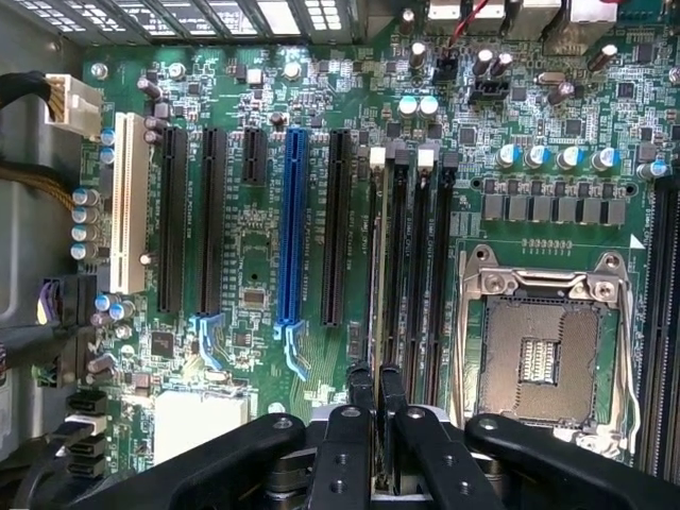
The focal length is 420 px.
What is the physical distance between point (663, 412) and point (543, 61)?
0.165 meters

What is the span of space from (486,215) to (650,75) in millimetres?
93

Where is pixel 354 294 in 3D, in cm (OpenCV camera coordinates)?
(0.7, 1.7, 20.0)

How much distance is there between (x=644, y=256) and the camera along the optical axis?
0.183 meters

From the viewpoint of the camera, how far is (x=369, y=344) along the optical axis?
19.9 centimetres

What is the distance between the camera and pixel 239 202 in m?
0.205

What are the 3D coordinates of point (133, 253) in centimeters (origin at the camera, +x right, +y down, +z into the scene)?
(-10.0, -0.3, 20.2)

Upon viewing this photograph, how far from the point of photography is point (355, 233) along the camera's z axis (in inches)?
7.81

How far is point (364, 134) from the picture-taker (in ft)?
0.643

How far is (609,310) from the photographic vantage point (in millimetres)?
185

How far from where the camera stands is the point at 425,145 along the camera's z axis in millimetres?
190

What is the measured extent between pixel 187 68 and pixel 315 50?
64mm

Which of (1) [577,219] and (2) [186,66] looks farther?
(2) [186,66]

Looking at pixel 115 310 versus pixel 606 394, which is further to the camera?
pixel 115 310

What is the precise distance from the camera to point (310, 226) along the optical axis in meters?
0.201

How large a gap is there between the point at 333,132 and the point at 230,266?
0.082 meters

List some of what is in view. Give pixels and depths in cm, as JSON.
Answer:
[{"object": "ram", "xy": [374, 276], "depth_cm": 19.7}, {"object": "empty CPU socket", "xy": [542, 352], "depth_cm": 18.9}, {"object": "motherboard", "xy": [250, 267], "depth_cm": 20.6}]
